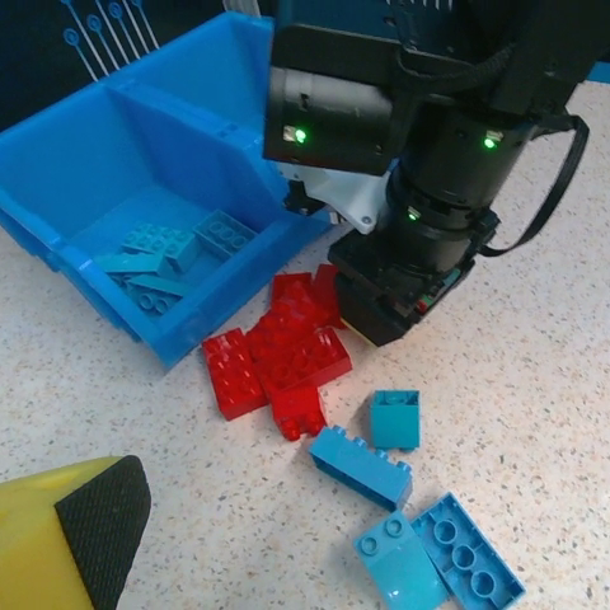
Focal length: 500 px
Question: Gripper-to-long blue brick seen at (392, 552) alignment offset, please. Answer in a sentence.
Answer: The horizontal and vertical correction to target the long blue brick seen at (392, 552) is 0.5cm right and 16.2cm down.

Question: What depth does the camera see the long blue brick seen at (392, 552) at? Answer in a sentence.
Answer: The long blue brick seen at (392, 552) has a depth from the camera of 26.0cm.

